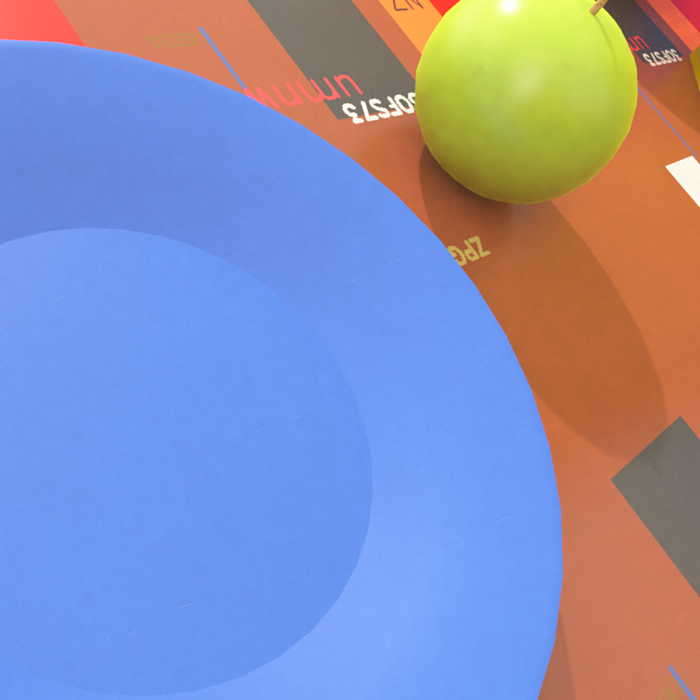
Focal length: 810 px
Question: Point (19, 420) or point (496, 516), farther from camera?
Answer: That would be point (496, 516).

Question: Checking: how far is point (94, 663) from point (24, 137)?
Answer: It comes to 4.6 in.

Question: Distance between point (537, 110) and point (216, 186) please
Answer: 3.9 in

